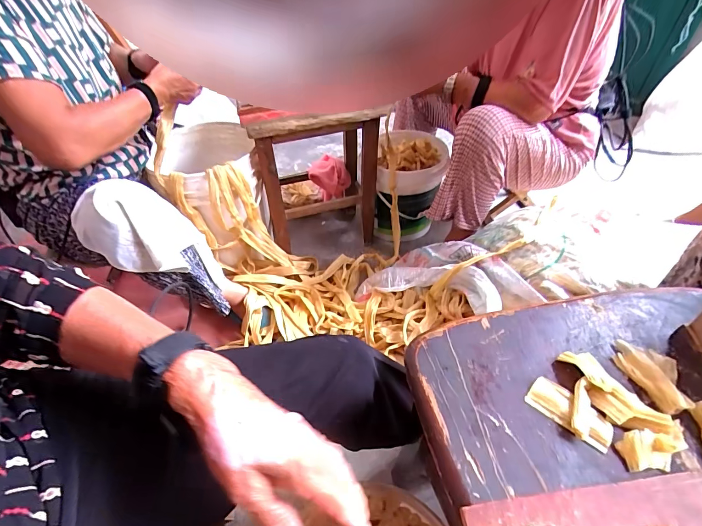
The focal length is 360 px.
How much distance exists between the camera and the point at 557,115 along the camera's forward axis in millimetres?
901

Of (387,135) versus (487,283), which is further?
(387,135)

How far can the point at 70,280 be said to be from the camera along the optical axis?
281mm

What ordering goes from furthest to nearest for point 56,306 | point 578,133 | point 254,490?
point 578,133 → point 56,306 → point 254,490

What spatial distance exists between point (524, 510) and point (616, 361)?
210 millimetres

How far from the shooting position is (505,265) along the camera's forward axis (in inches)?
31.76

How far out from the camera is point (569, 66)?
823mm

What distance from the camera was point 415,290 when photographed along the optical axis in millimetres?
950

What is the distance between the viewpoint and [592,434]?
1.152 feet

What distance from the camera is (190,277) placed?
2.247 feet

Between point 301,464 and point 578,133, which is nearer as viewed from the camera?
point 301,464

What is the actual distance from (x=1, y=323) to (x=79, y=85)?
590 mm

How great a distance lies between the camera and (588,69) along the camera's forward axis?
0.912m

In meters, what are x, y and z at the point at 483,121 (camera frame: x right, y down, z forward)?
(0.279, -0.301, 0.821)

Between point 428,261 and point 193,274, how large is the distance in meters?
0.563

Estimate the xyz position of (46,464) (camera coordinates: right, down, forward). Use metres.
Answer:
(-0.239, 0.158, 0.256)

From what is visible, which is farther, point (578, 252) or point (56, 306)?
point (578, 252)

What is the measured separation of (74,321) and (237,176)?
0.617 meters

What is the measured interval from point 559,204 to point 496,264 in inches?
9.92

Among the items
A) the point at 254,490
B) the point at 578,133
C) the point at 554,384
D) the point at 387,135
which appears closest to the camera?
the point at 254,490

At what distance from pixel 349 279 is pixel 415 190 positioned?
313 mm

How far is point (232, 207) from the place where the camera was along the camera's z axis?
2.815 feet

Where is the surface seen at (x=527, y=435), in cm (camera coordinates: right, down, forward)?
(16.6, 16.6, 35.3)
